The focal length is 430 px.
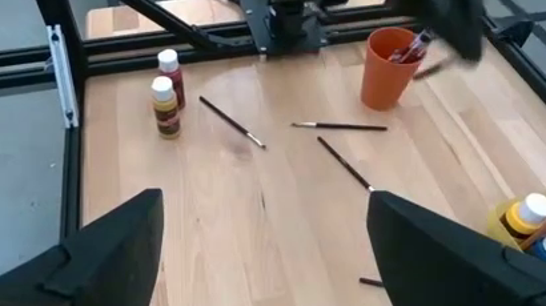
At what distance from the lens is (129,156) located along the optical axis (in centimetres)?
60.3

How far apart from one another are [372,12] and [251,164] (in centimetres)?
40.4

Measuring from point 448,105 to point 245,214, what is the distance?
37.5 centimetres

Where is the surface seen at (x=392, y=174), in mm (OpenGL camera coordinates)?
(163, -30, -618)

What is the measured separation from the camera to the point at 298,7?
713 millimetres

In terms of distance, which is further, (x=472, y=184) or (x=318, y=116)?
(x=318, y=116)

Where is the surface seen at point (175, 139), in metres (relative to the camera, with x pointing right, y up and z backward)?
(-0.145, 0.021, -0.627)

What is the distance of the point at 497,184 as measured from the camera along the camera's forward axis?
621mm

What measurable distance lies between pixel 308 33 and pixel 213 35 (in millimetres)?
165

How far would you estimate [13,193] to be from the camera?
4.811 feet

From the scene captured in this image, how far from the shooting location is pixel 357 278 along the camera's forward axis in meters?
0.525

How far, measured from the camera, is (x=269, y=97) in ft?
2.264

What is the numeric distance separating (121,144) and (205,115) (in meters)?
0.134

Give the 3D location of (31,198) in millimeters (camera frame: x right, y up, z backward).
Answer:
(-859, -164, -1462)

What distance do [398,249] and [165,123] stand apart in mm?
539

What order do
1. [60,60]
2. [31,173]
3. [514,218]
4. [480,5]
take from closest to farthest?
[480,5] < [514,218] < [60,60] < [31,173]

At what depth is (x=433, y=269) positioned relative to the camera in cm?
8.2

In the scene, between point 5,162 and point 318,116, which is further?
point 5,162

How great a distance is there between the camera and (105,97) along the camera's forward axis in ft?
2.188

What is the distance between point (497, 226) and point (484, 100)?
27.3 centimetres

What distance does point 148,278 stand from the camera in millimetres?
92

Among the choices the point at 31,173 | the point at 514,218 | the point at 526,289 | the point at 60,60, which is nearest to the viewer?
the point at 526,289
